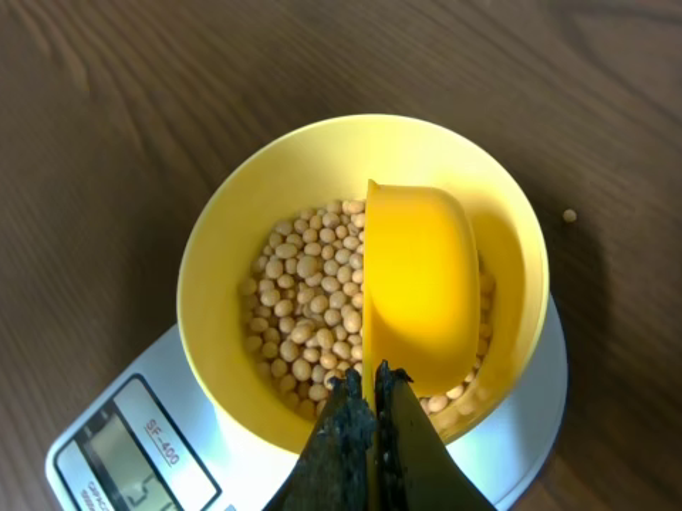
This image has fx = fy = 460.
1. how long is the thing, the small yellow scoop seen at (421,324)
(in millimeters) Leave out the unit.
55
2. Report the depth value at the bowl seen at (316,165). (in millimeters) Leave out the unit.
180
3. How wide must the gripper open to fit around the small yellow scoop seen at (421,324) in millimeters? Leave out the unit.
29
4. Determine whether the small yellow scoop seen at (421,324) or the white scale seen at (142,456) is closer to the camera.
small yellow scoop
